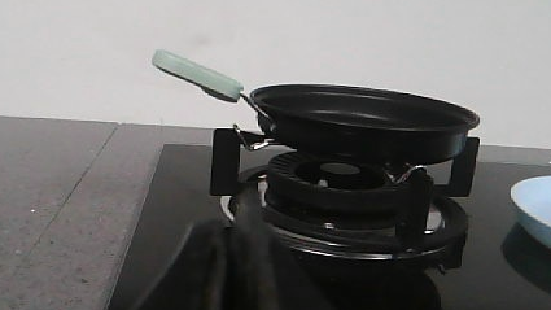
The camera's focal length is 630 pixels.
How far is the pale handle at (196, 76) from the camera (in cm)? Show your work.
Physical span ~ 6.6 cm
Opposite edges: (153, 57), (242, 96)
Span in the image = sqrt((242 - 153)**2 + (96 - 57)**2) = 97 px
Depth = focal length * physical span / span in the image = 630 * 6.6 / 97 = 42.9 cm
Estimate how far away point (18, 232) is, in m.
0.427
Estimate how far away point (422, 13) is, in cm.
72.4
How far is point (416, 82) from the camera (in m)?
0.746
